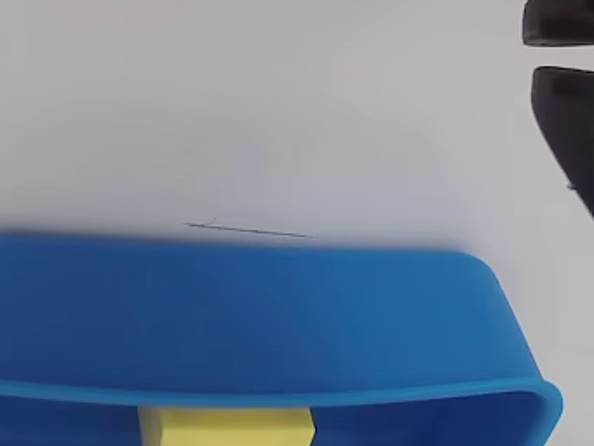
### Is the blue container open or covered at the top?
Open at the top

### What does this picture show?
A blue plastic container with a yellow block inside sits on a white surface, with black gripper parts at the right edge and a thin dark line on the surface.

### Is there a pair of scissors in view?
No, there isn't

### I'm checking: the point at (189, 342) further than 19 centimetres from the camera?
Yes

